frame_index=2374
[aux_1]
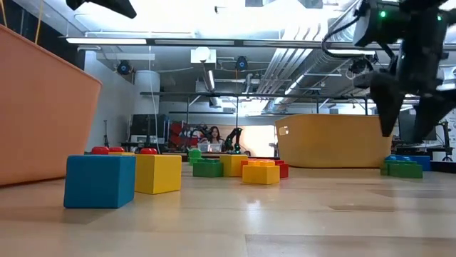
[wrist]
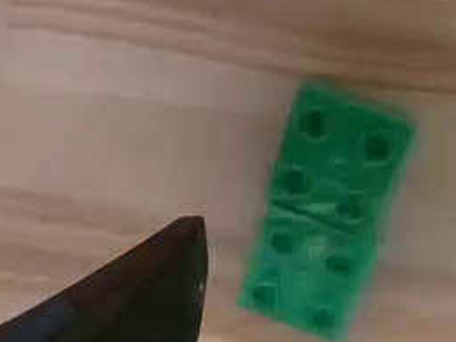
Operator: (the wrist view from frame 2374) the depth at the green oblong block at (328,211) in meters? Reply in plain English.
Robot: It's roughly 0.147 m from the lens.
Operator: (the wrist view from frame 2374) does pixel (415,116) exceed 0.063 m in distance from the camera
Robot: yes
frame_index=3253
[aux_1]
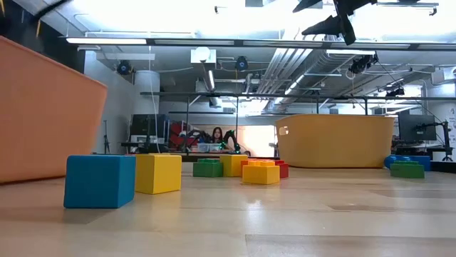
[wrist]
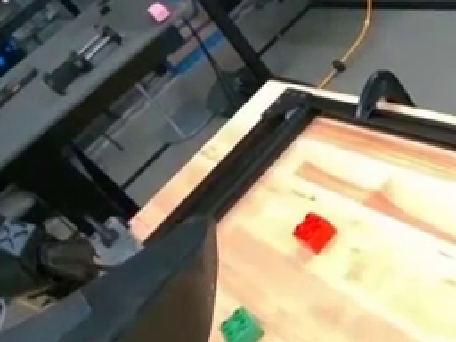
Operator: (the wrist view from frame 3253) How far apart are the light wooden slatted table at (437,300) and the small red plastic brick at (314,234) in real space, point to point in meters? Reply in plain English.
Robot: Around 0.158 m.
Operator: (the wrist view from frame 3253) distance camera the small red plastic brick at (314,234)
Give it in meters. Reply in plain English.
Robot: 0.592 m.
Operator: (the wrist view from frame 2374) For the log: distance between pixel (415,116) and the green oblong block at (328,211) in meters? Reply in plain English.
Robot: I'd say 0.036 m.
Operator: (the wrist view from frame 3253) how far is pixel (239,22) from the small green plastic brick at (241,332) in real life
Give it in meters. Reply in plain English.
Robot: It comes to 3.111 m.
